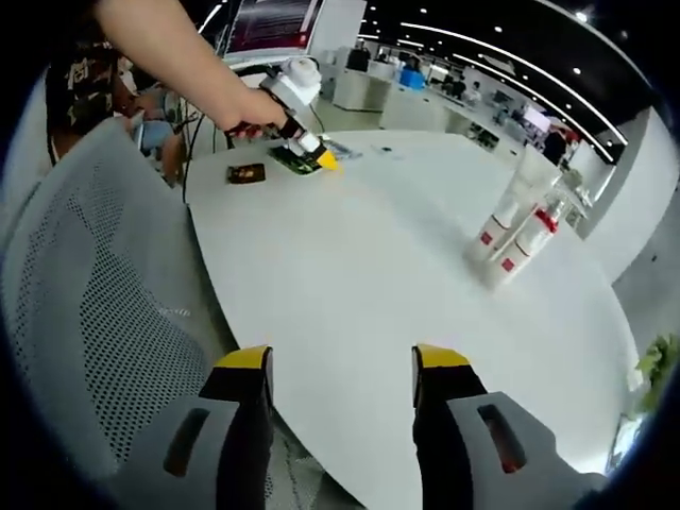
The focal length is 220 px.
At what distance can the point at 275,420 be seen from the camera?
13.6 cm

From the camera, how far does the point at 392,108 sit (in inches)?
98.97

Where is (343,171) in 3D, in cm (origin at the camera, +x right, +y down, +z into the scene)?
(0.3, -14.2, 38.4)

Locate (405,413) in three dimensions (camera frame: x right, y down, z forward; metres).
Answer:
(0.056, 0.145, 0.156)

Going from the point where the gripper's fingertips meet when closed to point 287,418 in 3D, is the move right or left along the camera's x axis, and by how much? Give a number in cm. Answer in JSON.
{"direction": "left", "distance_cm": 5.5}

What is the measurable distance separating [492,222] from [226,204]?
13.93 inches

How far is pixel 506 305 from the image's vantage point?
256 millimetres

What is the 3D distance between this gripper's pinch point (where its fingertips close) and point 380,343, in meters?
0.08

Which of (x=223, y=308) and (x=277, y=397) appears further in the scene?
(x=223, y=308)

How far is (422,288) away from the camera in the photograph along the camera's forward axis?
25.0 centimetres

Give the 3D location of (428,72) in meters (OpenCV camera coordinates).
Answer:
(2.089, -4.304, 3.850)

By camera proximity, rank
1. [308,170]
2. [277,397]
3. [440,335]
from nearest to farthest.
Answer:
[277,397] < [440,335] < [308,170]

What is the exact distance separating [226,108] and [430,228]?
0.33m

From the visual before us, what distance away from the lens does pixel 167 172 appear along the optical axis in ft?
3.66

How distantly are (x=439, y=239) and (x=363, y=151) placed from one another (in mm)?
270

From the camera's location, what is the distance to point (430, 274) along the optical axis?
26.7cm

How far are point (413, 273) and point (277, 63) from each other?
0.34 meters

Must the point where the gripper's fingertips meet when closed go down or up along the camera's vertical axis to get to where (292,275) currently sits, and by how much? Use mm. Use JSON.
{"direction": "up", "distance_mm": 30}

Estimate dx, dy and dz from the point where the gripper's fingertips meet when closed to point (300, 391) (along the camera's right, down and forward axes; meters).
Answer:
(-0.046, 0.061, 0.030)

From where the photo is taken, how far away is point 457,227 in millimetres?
346

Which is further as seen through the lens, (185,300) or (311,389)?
(185,300)

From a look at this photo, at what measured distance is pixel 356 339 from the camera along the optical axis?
0.650 feet

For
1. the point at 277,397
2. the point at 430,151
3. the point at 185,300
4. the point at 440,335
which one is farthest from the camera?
the point at 430,151

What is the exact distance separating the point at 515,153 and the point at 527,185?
219.6cm

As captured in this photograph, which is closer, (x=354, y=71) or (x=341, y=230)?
(x=341, y=230)

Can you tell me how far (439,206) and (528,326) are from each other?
0.26m

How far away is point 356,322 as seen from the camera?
20.9 cm
